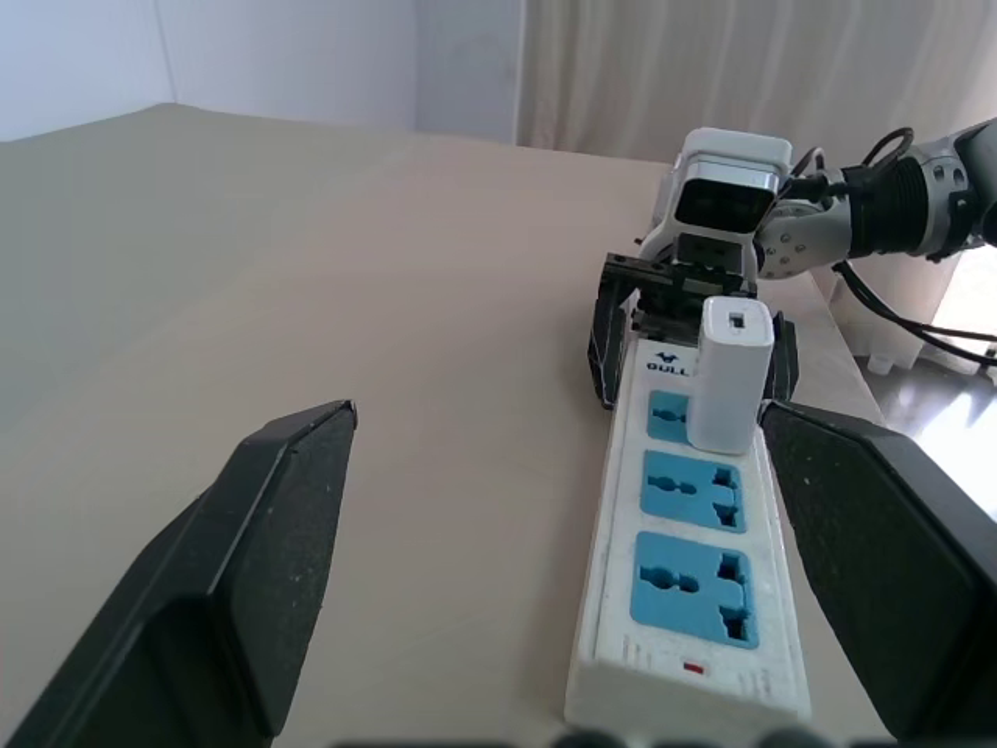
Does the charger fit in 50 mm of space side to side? yes
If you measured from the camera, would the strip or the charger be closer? the strip
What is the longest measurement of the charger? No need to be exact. 57 mm
